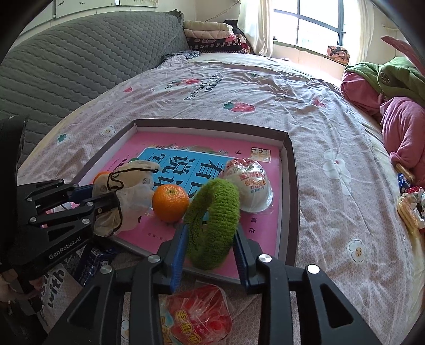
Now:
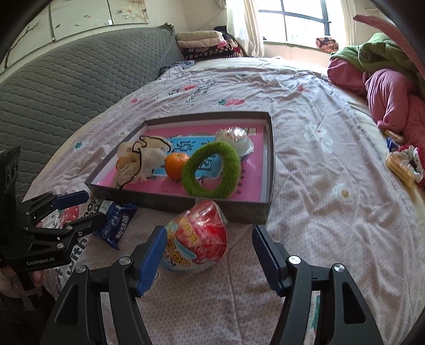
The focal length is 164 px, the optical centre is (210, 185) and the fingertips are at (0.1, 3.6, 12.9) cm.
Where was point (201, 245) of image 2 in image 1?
[203, 343]
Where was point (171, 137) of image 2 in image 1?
[163, 147]
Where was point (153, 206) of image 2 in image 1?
[137, 254]
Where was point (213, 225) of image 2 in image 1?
[218, 320]
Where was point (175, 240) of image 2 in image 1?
[171, 336]
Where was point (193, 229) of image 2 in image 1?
[194, 329]
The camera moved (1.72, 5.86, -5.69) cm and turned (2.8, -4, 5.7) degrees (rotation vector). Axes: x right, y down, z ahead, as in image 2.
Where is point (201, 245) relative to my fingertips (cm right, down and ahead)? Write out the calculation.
In image 1: (203, 343)
Lens distortion: too large to triangulate
Estimated depth ≈ 11.9 cm
Right of the camera ≈ -0.7 cm
Down from the camera ≈ 4.5 cm
Offset = (right, down, depth) - fingertips = (-0.7, 4.5, 11.9) - (0.1, 3.6, 12.9) = (-0.8, 0.9, -1.0) cm
If I closed now, would that point be between the fingertips? yes
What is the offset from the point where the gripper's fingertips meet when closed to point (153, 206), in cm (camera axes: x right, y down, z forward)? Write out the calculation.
In image 1: (137, 254)
Lens distortion: too large to triangulate
Estimated depth ≈ 19.9 cm
Right of the camera ≈ -7.3 cm
Down from the camera ≈ 2.7 cm
Offset = (right, down, depth) - fingertips = (-7.3, 2.7, 19.9) - (0.1, 3.6, 12.9) = (-7.4, -0.9, 7.0) cm
If I closed now, would that point be between the fingertips? no
